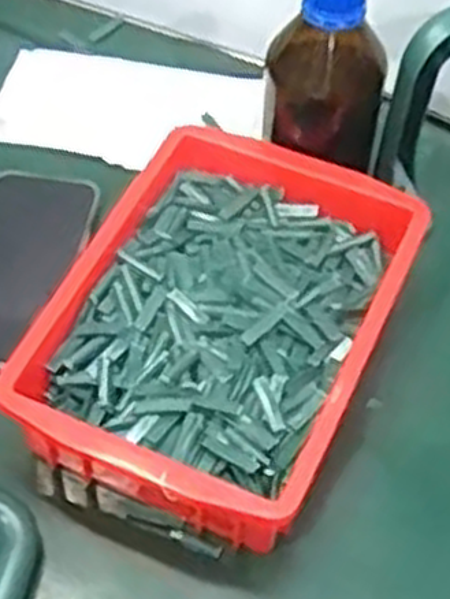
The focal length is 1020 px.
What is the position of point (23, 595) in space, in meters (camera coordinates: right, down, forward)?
(-0.110, 0.162, 0.549)

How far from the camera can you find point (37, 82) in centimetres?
80.5

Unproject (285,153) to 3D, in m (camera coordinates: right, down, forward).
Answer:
(0.040, -0.097, 0.685)

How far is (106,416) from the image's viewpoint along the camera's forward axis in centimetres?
58.0

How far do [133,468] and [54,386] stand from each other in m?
0.085

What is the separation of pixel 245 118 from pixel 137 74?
99mm

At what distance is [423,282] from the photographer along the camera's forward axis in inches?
28.08

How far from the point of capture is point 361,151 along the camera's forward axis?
2.315ft

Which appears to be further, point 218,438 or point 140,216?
point 140,216

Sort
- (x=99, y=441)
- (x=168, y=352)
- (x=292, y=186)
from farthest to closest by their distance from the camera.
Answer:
(x=292, y=186) > (x=168, y=352) > (x=99, y=441)

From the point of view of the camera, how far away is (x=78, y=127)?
0.787 meters

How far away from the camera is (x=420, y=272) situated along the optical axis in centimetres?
71.7

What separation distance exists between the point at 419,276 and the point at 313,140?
4.83 inches

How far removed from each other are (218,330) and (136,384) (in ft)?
0.199

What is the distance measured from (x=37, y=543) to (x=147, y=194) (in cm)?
23.0

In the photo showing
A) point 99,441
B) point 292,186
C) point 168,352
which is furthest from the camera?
point 292,186

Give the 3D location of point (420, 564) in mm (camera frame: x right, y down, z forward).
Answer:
(112, 152, 579)

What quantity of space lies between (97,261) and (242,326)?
0.096 metres

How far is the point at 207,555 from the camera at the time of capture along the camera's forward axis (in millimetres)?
580

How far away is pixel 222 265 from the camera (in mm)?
641

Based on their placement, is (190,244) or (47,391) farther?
(190,244)

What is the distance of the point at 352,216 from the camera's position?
674 millimetres
